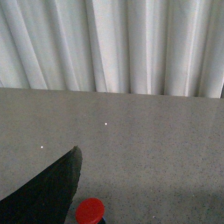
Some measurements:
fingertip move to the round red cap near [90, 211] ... left by 7.4 centimetres, then down by 16.6 centimetres, then forward by 7.2 centimetres
